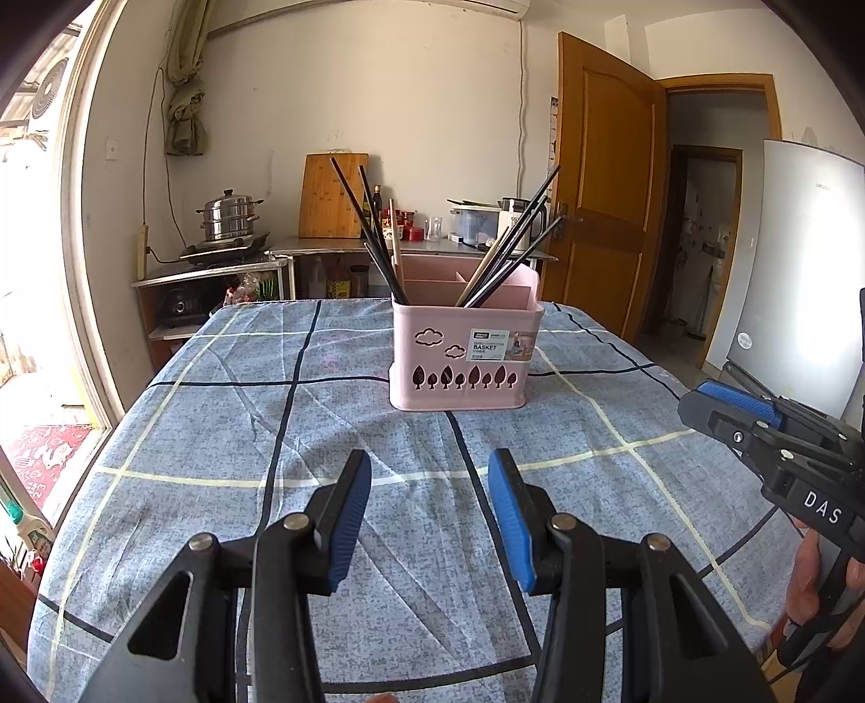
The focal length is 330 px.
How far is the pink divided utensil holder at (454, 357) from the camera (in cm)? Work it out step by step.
Physical size ≈ 13.9 cm
Edge pixels: (394, 331), (536, 338)
Size in pixels = √((536 - 394)² + (338 - 331)²) = 142 px
Distance = focal length × physical size / size in pixels = 330 × 13.9 / 142 = 32.3 cm
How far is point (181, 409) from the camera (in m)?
0.295
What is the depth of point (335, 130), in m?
1.280
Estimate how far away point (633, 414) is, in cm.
33.8
